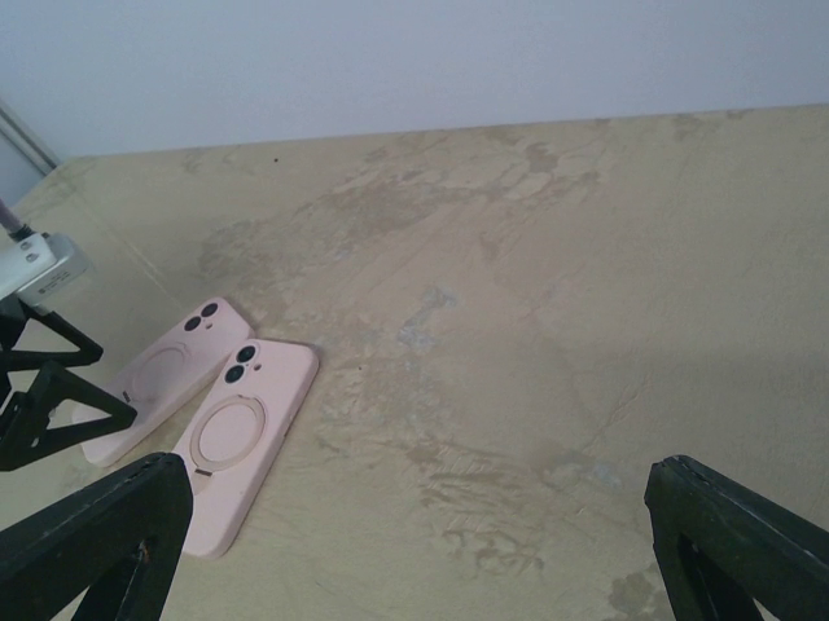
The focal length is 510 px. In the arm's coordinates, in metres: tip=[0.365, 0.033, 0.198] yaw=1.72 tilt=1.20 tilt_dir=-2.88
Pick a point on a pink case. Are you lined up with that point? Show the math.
Pink case: pixel (228, 445)
Going straight down, the gripper lands: below the picture
Error right in the picture ≈ -0.181 m
Error up in the picture ≈ 0.115 m
Picture right, in the arm's axes = (cos(yaw), sin(yaw)) = (cos(1.72), sin(1.72)) = (-0.149, 0.989)
Picture up, in the arm's axes = (-sin(yaw), cos(yaw)) = (-0.989, -0.149)
Move = error right · picture right + error up · picture up = -0.181 · (-0.149, 0.989) + 0.115 · (-0.989, -0.149) = (-0.087, -0.196) m
Goal = tip + move = (0.365, 0.033) + (-0.087, -0.196) = (0.278, -0.163) m
Length of the move = √((-0.087)² + (-0.196)²) = 0.214 m
Lined up (within 0.02 m)? 0.214 ≥ 0.02, so no
